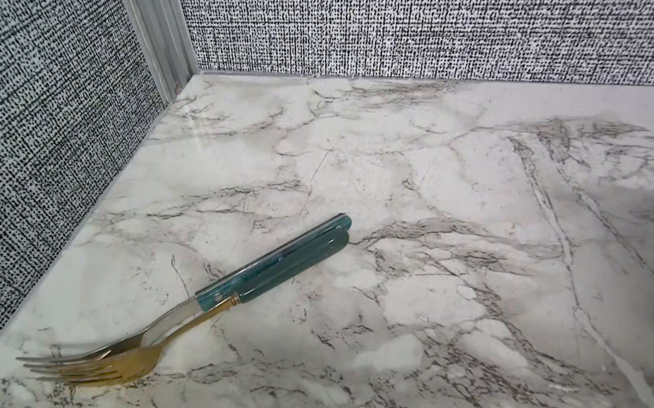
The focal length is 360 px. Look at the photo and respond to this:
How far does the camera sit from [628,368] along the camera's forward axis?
190 millimetres

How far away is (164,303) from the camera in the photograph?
216mm

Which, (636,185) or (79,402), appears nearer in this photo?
(79,402)

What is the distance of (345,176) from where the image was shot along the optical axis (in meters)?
0.29

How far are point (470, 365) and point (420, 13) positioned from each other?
1.080 ft

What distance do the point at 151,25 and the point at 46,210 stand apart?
0.711 ft

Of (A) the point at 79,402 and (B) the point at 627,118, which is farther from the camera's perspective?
(B) the point at 627,118

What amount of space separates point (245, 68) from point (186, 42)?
74 mm

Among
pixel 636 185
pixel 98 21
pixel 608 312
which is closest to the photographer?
pixel 608 312

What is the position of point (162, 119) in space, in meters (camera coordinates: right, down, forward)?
(-0.169, -0.079, 0.363)

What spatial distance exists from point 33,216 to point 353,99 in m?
0.31

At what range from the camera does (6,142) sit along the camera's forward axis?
286 mm

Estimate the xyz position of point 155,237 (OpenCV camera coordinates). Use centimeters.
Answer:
(-12.6, 2.4, 25.3)

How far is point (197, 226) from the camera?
0.26 metres

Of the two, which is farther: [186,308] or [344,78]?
[344,78]

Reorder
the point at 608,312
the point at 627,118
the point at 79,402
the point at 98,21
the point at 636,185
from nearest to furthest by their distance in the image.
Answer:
the point at 79,402, the point at 608,312, the point at 636,185, the point at 627,118, the point at 98,21

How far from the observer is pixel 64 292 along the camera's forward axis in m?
0.22

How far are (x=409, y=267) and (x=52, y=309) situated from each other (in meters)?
0.23

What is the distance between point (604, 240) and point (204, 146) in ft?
1.00

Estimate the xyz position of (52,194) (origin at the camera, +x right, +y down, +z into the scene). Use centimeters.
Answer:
(-25.8, -0.8, 31.7)

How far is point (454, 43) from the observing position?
0.41 metres

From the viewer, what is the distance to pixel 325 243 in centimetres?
23.6

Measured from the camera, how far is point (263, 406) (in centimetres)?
17.6
